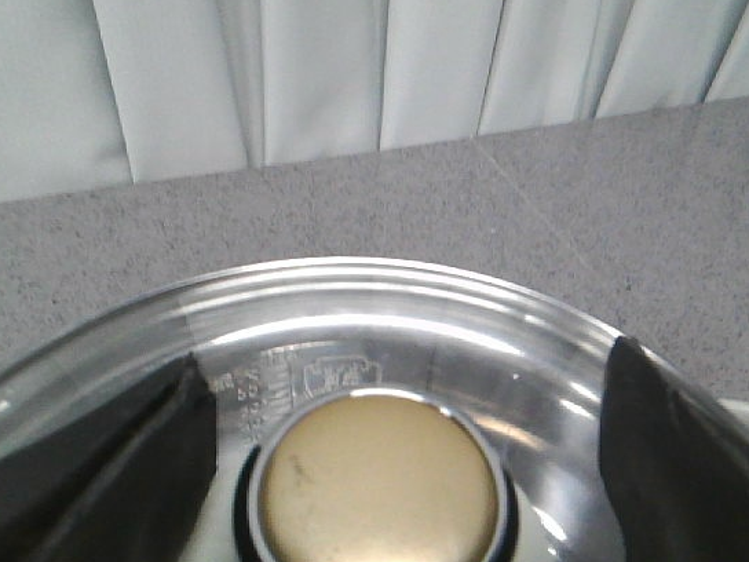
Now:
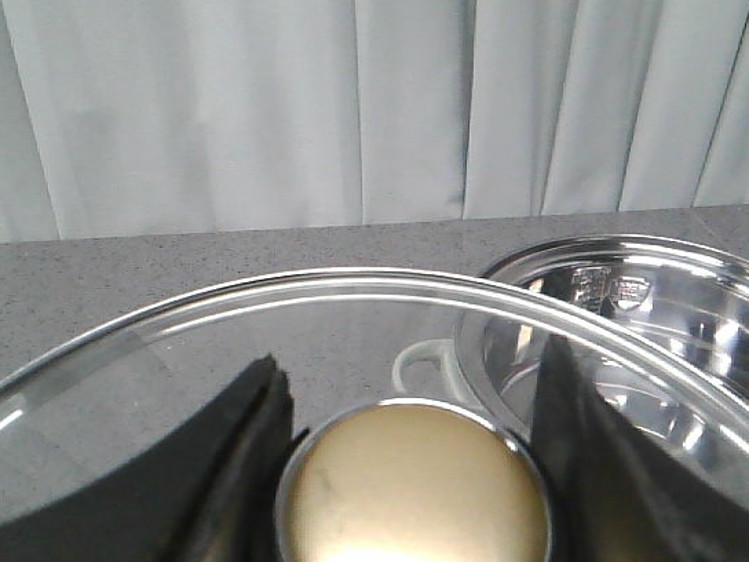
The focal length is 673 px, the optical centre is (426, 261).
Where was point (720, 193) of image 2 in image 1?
[513, 113]
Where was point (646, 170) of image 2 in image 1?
[410, 88]
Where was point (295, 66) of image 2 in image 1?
out of view
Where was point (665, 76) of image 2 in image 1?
out of view
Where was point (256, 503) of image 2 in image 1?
on the gripper
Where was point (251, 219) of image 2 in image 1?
out of view
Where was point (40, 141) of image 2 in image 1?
out of view
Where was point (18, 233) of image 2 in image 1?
out of view
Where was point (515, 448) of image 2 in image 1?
on the gripper
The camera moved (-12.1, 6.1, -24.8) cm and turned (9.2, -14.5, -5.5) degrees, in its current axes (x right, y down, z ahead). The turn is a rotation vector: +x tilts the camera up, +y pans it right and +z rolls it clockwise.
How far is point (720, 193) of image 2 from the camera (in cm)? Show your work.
Match in image 1: (513, 113)
Lens distortion: small
With the camera's turn undone = (513, 113) rotated by (-9.2, 14.5, 5.5) degrees = (702, 235)
Shift in y = 235 - 193 = 42 px
Pixels from centre = 235 - 261 = -26 px
Depth = (focal length · move down - pixels from centre · move ahead) / shift = (673 · 6.1 - (-26) · (-24.8)) / 42 = (4105.3 - 644.8) / 42 = 3460.5 / 42 = 82.4 cm
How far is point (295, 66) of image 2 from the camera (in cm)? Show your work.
Match in image 1: out of view, so can't triangulate
Estimated depth ≈ 65.9 cm
